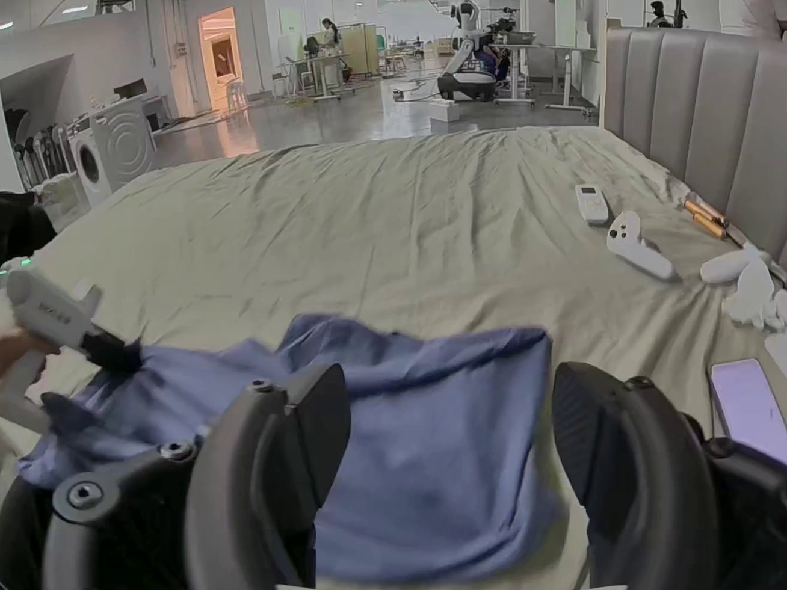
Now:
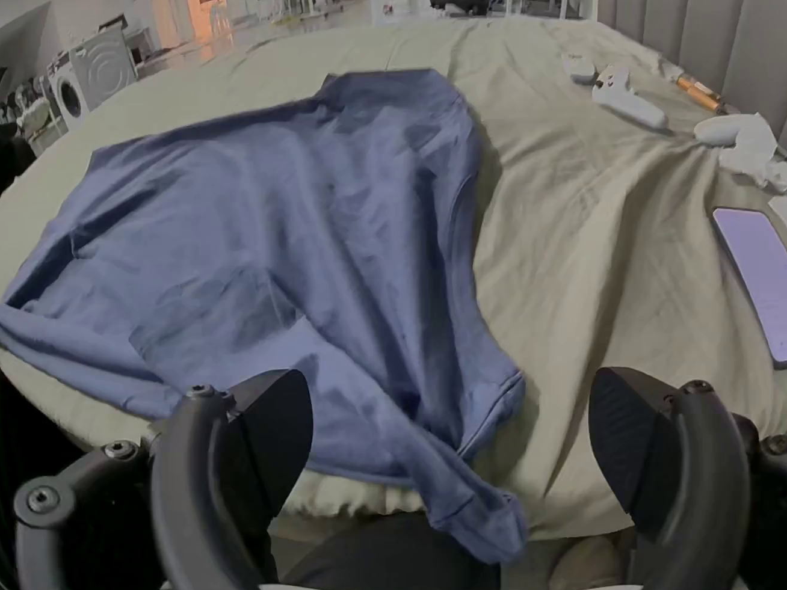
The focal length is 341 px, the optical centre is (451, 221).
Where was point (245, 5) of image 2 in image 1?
[260, 82]
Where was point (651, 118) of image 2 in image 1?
[662, 271]
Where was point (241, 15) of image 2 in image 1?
[257, 91]
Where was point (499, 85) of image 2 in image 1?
[520, 237]
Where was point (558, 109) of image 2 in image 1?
[576, 267]
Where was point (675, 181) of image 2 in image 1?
[679, 341]
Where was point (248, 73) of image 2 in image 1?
[274, 195]
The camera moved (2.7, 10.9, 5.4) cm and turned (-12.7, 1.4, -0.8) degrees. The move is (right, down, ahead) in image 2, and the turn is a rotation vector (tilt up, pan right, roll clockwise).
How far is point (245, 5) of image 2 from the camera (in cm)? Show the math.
In image 1: (260, 82)
Lens distortion: too large to triangulate
Depth ≈ 512.7 cm
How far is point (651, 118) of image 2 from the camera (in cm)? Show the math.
In image 1: (662, 271)
Lens distortion: too large to triangulate
Depth ≈ 37.2 cm
